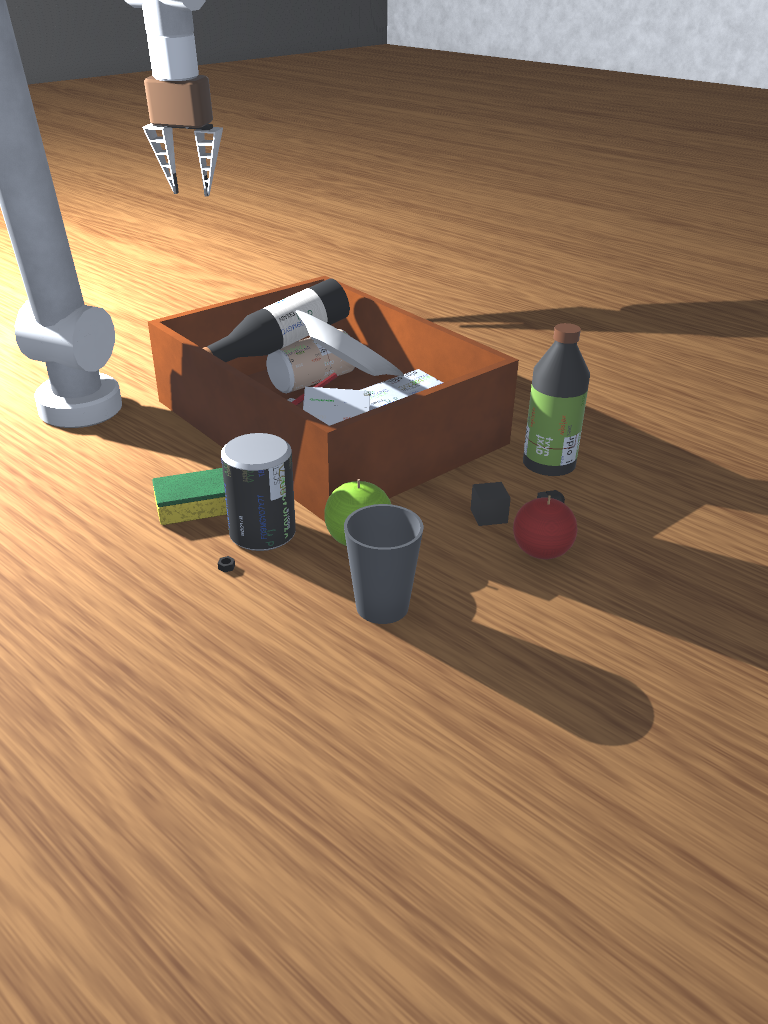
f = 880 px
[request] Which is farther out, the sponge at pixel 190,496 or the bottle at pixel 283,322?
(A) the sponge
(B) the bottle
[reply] B
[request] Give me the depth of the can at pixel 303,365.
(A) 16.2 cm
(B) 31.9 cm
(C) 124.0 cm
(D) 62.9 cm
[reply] C
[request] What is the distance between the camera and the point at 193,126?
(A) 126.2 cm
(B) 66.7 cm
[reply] A
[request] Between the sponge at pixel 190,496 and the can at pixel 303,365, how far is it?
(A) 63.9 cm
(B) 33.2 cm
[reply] B
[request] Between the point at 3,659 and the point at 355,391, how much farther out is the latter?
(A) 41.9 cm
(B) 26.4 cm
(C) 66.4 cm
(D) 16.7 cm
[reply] B
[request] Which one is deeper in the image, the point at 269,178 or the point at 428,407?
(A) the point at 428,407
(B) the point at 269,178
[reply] B
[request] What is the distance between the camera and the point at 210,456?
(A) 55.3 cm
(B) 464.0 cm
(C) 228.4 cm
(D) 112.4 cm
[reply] D
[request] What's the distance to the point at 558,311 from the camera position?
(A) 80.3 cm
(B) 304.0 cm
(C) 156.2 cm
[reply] C
